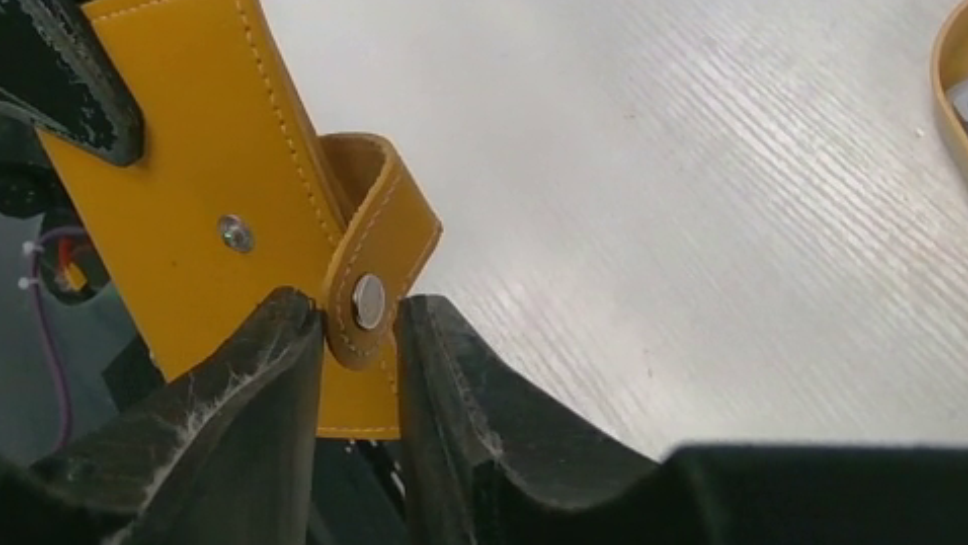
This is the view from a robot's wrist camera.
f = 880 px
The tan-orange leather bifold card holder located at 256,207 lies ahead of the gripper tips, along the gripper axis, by 26 mm.
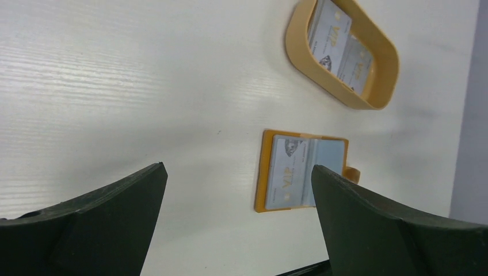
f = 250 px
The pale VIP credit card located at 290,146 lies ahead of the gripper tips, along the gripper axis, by 115 mm.
